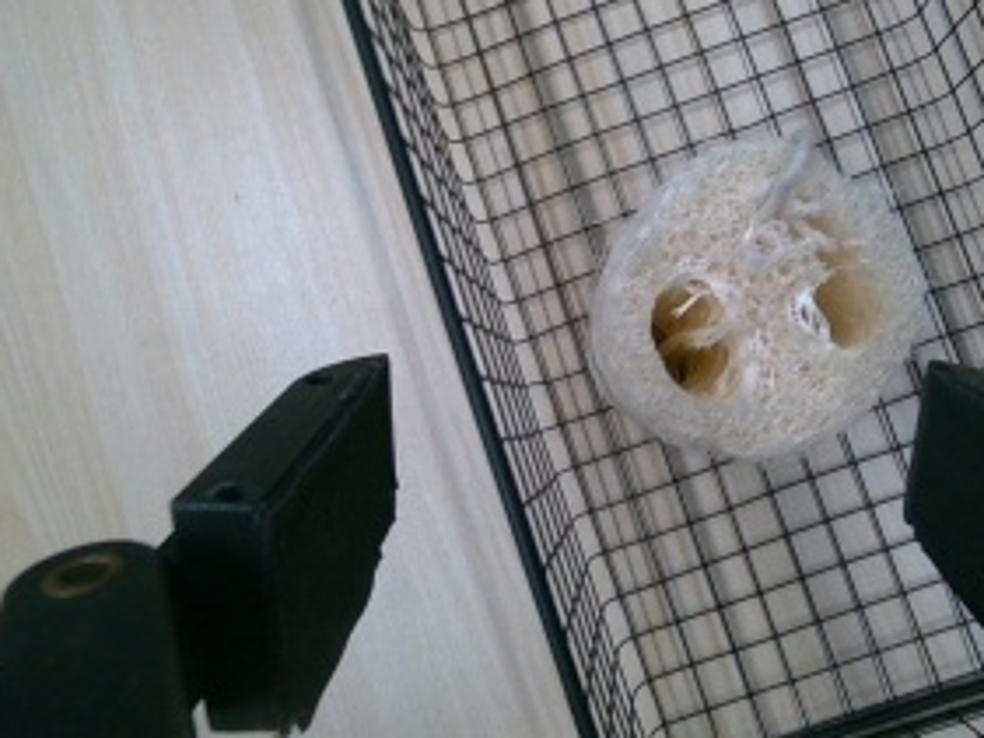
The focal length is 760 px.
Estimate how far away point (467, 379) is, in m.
0.15
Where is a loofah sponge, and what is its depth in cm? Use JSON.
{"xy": [761, 316], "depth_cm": 14.7}
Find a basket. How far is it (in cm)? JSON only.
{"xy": [765, 634], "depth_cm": 22.0}
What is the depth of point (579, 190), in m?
0.23
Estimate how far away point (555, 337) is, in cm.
23.0
